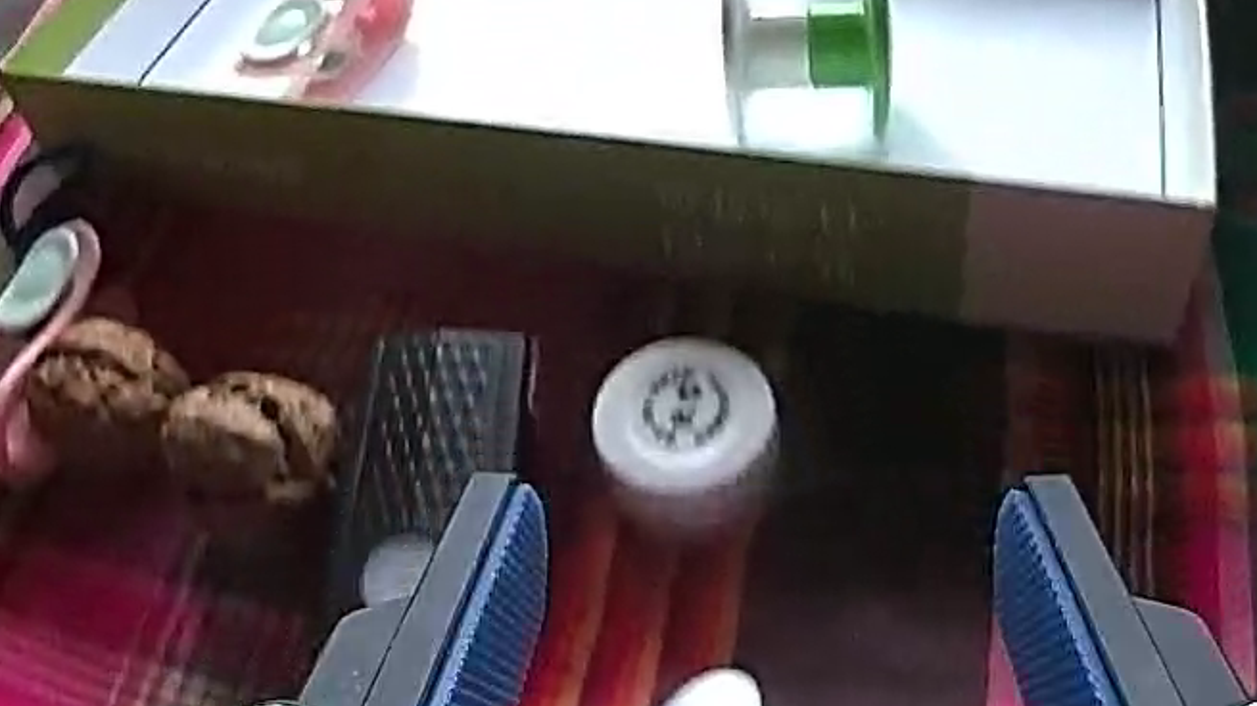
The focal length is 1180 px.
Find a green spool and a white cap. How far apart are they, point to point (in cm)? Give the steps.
Green spool: at (831, 50), depth ~ 21.5 cm
White cap: at (687, 424), depth ~ 16.7 cm
Difference across the image ~ 6.4 cm
Depth difference = 21.5 - 16.7 = 4.8 cm
Straight-line distance = sqrt(difference across the image**2 + depth difference**2) = sqrt(6.4**2 + 4.8**2) = 8.0 cm
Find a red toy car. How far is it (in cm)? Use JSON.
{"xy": [338, 29], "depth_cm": 23.8}
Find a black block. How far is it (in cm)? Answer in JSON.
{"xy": [434, 434], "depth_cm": 16.3}
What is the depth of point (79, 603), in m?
0.17
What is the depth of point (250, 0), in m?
0.28
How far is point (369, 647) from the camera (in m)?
0.09
